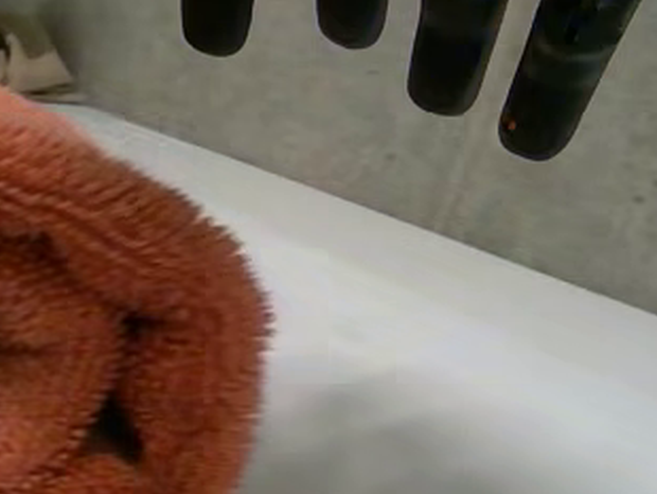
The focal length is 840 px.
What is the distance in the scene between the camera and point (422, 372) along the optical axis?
0.898 feet

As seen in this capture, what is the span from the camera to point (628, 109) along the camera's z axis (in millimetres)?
500

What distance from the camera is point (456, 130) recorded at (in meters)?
0.559

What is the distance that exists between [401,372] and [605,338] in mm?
158

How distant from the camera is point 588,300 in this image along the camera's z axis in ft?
1.564

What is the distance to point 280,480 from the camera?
0.582ft

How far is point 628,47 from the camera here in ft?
1.640

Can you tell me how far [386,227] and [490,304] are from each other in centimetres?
14.3

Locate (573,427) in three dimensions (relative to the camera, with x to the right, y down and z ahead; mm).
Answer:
(73, 55, 262)

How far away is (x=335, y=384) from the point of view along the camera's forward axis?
0.241m

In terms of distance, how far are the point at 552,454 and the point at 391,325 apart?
0.308ft

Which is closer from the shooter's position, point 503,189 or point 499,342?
point 499,342

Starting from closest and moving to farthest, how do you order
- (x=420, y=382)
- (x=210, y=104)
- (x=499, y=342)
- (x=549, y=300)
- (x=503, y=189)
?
(x=420, y=382)
(x=499, y=342)
(x=549, y=300)
(x=503, y=189)
(x=210, y=104)

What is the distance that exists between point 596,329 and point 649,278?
0.333ft

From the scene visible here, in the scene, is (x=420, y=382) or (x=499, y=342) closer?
(x=420, y=382)

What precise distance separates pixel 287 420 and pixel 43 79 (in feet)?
1.978

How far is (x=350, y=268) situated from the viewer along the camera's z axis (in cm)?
39.0

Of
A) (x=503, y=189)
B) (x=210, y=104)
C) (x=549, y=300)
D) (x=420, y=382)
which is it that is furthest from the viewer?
(x=210, y=104)

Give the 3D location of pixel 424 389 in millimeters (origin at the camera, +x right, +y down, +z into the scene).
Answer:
(29, 43, 258)

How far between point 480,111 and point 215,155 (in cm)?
20.6

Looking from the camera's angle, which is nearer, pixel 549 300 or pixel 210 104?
pixel 549 300

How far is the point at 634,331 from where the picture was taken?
0.426 meters

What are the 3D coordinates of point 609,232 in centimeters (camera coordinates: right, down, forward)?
(15.5, -0.7, 50.6)
